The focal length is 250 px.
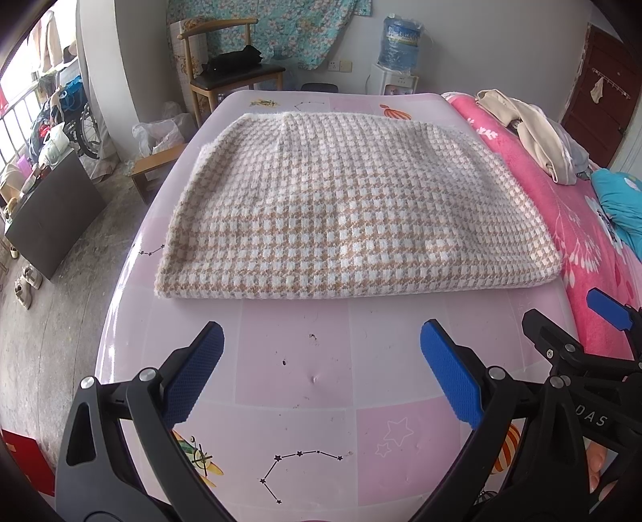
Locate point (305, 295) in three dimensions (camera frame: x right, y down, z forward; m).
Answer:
(-0.014, 0.033, 0.208)

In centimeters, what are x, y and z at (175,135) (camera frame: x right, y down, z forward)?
(-80.2, -65.7, 105.2)

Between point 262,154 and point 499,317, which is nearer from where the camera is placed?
point 499,317

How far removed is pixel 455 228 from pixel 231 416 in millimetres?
272

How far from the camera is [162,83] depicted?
3.360 feet

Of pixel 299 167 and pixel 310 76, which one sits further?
pixel 310 76

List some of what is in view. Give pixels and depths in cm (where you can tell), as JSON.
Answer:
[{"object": "water dispenser", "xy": [399, 52]}, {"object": "wooden chair", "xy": [225, 76], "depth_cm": 85.0}, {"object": "pink patterned counter", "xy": [313, 402], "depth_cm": 17.4}]

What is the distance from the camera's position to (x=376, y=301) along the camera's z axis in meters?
0.226

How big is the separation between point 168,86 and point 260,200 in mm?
1657

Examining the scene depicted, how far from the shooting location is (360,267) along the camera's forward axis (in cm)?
20.8

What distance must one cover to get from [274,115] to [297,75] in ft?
4.823

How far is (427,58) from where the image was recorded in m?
1.278

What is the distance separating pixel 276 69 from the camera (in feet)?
2.987

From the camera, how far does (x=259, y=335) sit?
202 millimetres

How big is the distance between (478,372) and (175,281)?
0.230 m

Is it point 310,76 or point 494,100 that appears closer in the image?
point 494,100

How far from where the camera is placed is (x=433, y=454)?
146 millimetres

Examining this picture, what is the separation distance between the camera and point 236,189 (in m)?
0.248
